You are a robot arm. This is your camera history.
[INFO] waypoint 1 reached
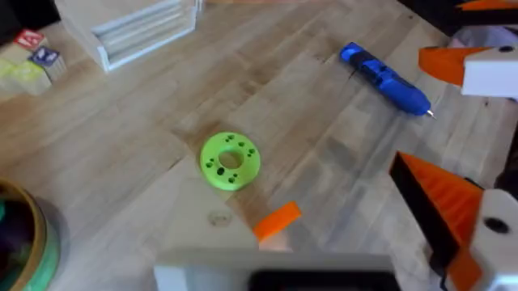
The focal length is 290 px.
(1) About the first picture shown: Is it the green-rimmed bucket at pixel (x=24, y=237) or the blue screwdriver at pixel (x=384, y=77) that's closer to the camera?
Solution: green-rimmed bucket
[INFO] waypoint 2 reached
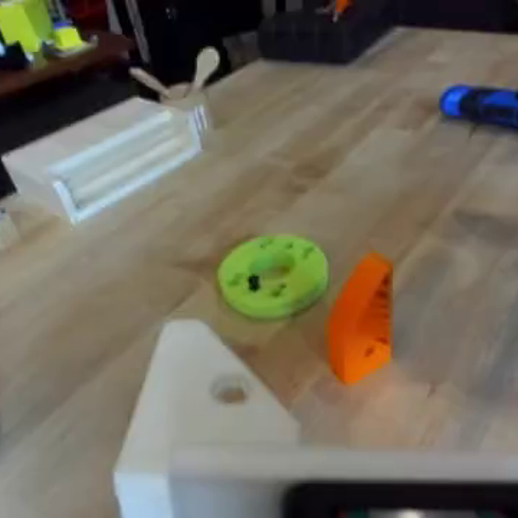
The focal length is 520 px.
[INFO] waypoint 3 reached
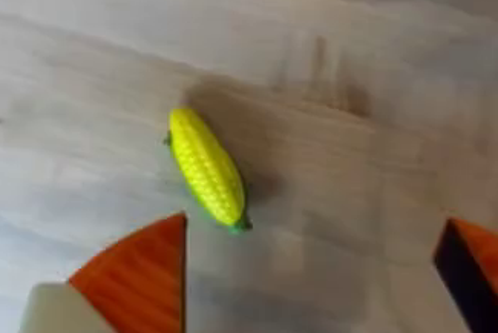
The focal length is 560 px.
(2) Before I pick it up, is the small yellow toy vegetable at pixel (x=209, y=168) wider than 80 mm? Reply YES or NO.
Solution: NO
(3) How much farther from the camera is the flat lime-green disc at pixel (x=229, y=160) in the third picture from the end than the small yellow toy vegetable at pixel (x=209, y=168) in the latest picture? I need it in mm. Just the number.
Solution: 82
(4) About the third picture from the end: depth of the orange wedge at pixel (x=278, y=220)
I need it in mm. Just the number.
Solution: 359
